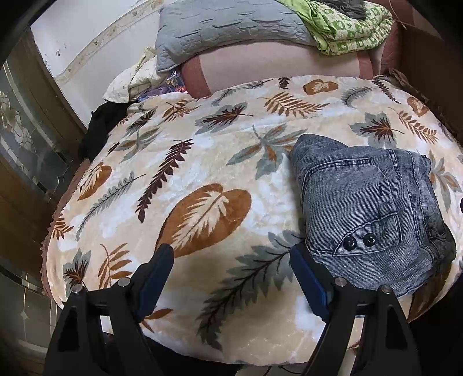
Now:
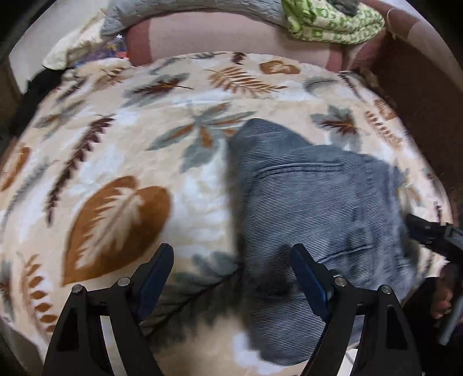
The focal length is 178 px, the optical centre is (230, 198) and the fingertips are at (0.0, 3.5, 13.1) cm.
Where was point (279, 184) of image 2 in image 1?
[322, 177]
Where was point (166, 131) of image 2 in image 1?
[240, 150]
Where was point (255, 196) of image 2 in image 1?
[307, 188]
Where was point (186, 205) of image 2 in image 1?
[261, 201]
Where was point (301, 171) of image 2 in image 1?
[338, 166]
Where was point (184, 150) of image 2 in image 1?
[256, 163]
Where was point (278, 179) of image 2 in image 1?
[322, 174]
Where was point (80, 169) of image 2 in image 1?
[169, 180]
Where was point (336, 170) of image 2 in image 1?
[366, 162]
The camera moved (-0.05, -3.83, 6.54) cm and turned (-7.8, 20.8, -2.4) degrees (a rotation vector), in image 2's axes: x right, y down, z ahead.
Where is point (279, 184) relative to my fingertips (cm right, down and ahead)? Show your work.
Match in image 1: (322, 177)
Lens distortion: too large to triangulate
Depth ≈ 14.0 cm
Right of the camera = (x - centre x) * depth / focal length = (279 - 230) * 14.0 / 178 = 3.9 cm
Down from the camera = (y - centre y) * depth / focal length = (184 - 198) * 14.0 / 178 = -1.1 cm
From the fingertips = (right, down, depth) - fingertips = (3.9, -1.1, 14.0) - (0.0, 3.5, 13.1) = (3.9, -4.6, 0.9) cm
Would closing now pinch that exact spot? no
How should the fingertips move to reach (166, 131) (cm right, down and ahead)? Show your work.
Match in image 1: (240, 150)
Lens distortion: too large to triangulate
Depth ≈ 23.3 cm
Right of the camera ≈ -9.3 cm
Down from the camera ≈ -9.8 cm
From the fingertips = (right, down, depth) - fingertips = (-9.3, -9.8, 23.3) - (0.0, 3.5, 13.1) = (-9.3, -13.3, 10.2) cm
Would closing now pinch that exact spot? no
